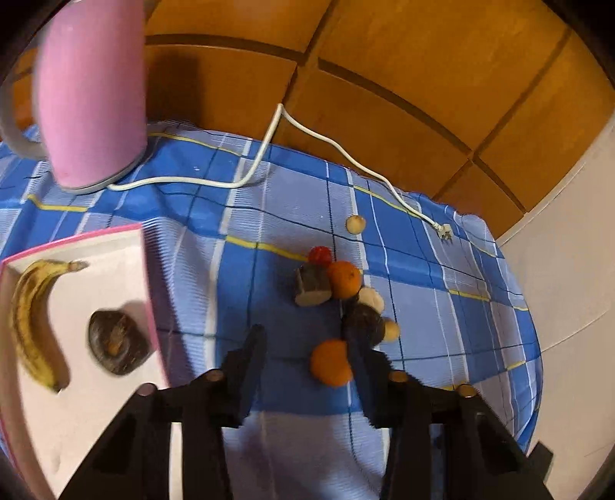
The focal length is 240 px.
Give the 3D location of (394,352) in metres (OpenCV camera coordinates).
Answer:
(0.098, 0.093, 0.235)

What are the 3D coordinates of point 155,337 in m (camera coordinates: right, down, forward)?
(-0.099, 0.046, 0.128)

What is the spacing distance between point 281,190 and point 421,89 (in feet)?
0.953

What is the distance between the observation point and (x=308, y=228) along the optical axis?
0.901ft

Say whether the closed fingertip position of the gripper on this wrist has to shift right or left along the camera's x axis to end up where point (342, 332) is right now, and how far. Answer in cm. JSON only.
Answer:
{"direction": "right", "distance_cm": 3.5}

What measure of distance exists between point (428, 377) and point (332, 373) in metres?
0.148

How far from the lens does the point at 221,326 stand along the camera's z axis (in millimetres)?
158

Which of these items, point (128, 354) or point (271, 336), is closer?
point (128, 354)

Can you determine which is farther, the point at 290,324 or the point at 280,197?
the point at 280,197

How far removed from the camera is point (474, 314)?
335 millimetres

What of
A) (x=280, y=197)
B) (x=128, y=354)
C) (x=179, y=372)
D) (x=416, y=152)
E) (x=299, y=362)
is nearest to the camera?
(x=128, y=354)

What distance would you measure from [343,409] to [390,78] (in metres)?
0.435

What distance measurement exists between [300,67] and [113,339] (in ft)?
1.274

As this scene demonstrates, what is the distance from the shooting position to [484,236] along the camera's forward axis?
0.517 meters

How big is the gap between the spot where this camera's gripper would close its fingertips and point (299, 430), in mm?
83

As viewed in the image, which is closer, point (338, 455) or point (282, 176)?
point (338, 455)

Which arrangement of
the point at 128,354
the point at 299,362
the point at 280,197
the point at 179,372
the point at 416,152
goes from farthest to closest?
the point at 416,152, the point at 280,197, the point at 299,362, the point at 179,372, the point at 128,354

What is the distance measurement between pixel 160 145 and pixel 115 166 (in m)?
0.083

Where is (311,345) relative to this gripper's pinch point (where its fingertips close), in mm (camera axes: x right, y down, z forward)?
(5, 34, 73)

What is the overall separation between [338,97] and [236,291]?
32.2cm

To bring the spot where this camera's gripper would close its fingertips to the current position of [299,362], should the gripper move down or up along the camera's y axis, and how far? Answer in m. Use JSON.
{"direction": "down", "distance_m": 0.046}

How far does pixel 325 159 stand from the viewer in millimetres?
389

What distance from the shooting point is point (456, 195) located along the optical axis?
0.461m

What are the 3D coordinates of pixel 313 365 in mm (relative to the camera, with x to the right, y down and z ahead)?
(6, 79, 179)

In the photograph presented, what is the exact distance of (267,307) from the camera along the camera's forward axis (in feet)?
0.672

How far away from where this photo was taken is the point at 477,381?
0.848 ft

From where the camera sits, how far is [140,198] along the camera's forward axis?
0.648 ft
